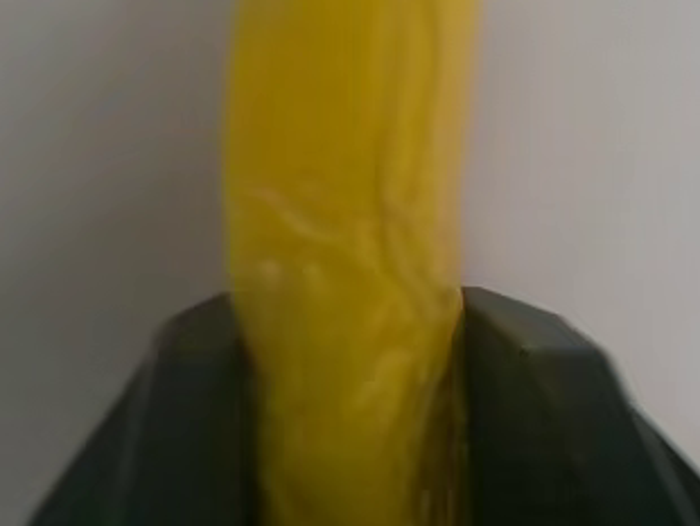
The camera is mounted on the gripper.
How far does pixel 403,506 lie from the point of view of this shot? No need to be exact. 8 cm
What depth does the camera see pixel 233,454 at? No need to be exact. 6 cm
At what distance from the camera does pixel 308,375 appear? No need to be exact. 7 cm
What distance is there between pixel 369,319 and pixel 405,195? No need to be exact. 1 cm
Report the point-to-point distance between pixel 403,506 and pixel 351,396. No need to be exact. 1 cm
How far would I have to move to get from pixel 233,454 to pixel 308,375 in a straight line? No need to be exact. 1 cm
